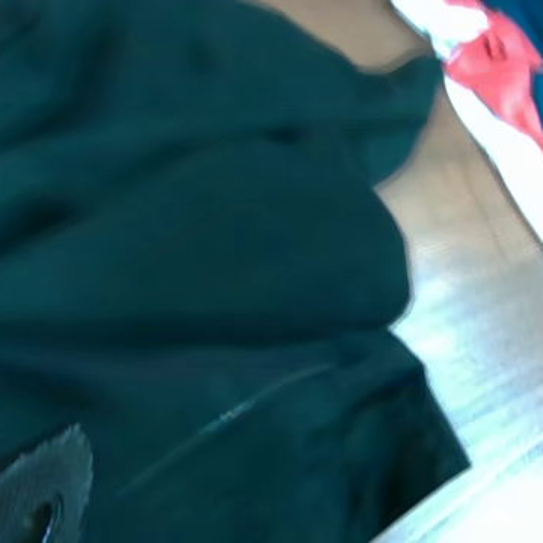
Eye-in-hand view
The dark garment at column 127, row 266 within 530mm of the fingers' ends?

Yes

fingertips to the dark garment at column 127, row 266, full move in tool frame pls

112mm to the left, 43mm down, 173mm forward

